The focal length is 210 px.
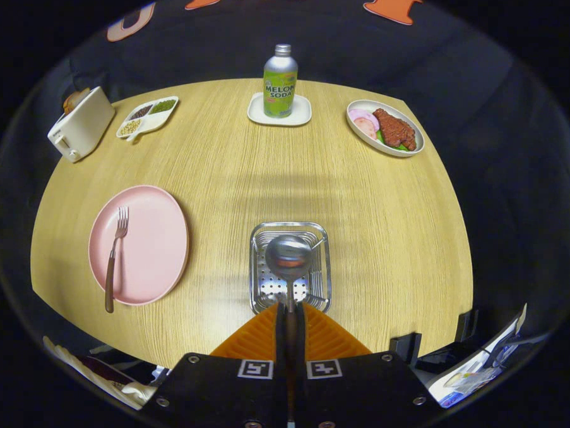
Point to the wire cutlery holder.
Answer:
[320,236]

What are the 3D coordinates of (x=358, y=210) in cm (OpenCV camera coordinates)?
(11.5, -0.8, 31.2)

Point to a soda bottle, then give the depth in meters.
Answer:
[280, 81], 0.289 meters

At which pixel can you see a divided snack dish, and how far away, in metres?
(148, 117), 0.365 metres

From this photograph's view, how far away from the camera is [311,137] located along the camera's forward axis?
0.376 m

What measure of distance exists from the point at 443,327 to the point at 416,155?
410 mm

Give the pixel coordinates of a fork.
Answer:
(113,255)

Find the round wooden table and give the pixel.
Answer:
(387, 239)

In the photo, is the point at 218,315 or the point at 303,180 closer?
the point at 218,315

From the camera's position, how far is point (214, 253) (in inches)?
10.64

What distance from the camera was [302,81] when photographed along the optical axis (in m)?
0.485

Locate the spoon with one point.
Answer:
(289, 258)

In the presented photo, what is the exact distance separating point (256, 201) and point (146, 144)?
0.303 meters

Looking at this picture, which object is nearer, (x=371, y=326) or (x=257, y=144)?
(x=371, y=326)

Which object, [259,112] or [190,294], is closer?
[190,294]

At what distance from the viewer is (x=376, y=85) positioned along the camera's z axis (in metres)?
0.517

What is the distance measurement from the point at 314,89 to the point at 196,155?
37.9cm

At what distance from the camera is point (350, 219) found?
304 mm

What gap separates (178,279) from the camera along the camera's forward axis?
0.235 meters

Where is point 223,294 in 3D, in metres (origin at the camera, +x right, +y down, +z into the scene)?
(-0.081, 0.121, 0.245)

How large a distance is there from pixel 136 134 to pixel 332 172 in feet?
1.412

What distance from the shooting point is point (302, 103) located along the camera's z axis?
16.34 inches

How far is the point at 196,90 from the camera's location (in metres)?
0.446
